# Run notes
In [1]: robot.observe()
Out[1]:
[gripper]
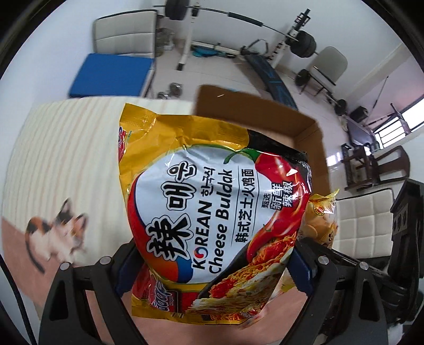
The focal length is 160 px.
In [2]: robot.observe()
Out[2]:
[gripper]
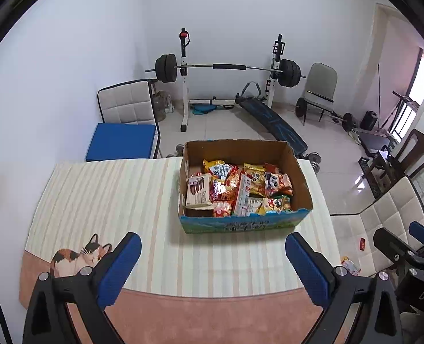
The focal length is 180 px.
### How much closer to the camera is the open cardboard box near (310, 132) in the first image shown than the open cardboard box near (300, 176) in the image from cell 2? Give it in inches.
2.6

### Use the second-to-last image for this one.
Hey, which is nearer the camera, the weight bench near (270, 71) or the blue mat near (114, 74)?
blue mat

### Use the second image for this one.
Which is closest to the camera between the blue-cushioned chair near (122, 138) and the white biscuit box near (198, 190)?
white biscuit box

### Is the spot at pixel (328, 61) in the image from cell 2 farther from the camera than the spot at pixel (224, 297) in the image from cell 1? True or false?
true

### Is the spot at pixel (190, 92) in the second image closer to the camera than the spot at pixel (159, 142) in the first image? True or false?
false

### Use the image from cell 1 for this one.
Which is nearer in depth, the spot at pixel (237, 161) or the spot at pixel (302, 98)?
spot at pixel (237, 161)

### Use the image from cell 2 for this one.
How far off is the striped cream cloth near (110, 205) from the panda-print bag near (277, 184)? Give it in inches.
20.3

